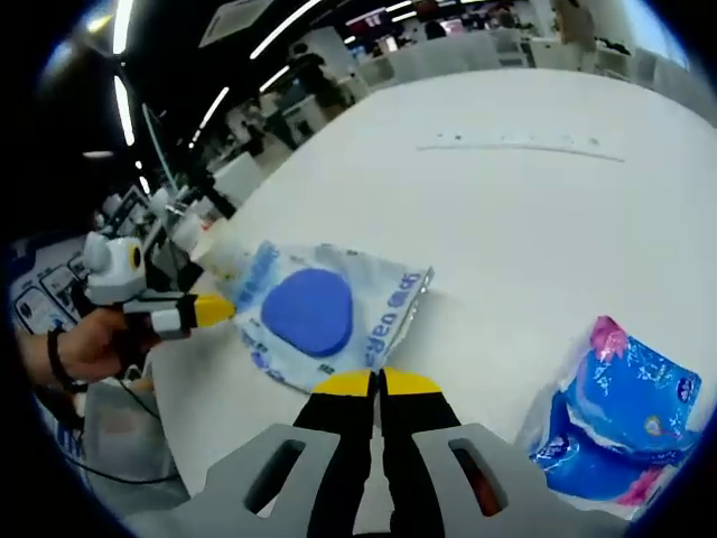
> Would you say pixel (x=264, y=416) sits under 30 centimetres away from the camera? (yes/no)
yes
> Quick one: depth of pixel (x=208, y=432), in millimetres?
160 millimetres
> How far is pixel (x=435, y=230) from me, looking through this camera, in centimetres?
19.9 centimetres
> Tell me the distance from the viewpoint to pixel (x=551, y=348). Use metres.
0.101 metres
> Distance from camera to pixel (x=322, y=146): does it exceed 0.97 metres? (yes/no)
no
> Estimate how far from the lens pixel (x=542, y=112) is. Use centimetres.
24.5 centimetres
